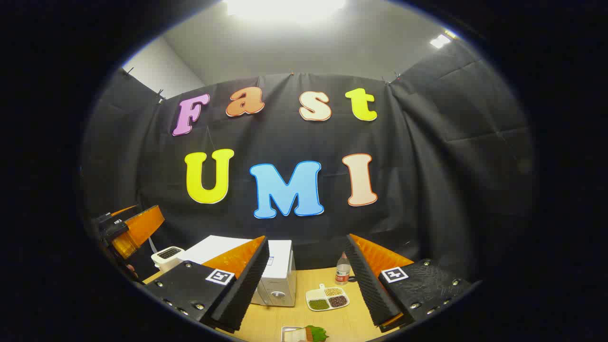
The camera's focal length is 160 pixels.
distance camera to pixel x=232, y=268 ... 3.1 inches
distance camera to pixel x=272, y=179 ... 27.6 inches
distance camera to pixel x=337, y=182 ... 28.8 inches
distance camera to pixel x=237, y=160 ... 27.2 inches
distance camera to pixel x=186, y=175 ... 25.2 inches
